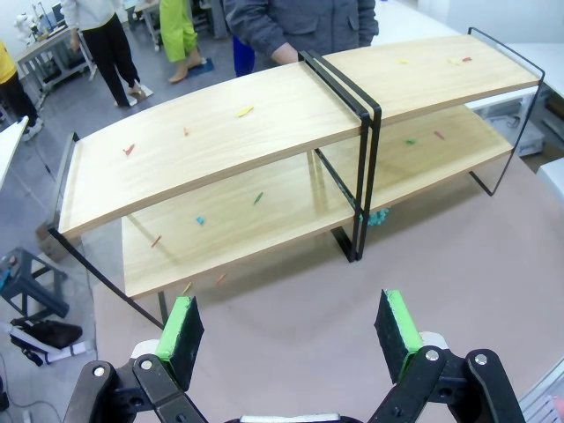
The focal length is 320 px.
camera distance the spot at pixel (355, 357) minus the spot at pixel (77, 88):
-110.9 inches
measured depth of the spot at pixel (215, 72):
107.3 inches
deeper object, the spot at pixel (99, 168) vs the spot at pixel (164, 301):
the spot at pixel (164, 301)
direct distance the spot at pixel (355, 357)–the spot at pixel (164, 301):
15.6 inches
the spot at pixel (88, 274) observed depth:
65.1 inches
